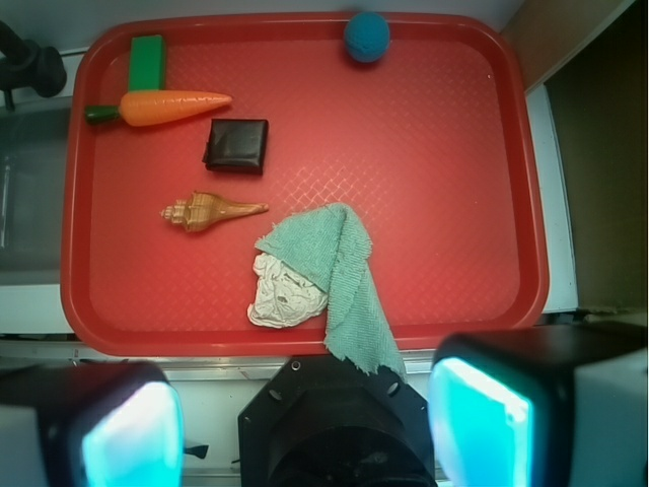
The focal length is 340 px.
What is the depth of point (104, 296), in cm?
27.6
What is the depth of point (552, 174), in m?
0.288
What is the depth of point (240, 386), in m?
0.273
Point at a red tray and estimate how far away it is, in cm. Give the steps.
Pixel: (456, 202)
Edges: (66, 188), (537, 180)
Apparent span = √((537 - 66)² + (188 - 180)²) = 471 px
Real span ≈ 39.5 cm
Distance from the camera = focal length × real span / apparent span = 340 × 39.5 / 471 = 28.5 cm
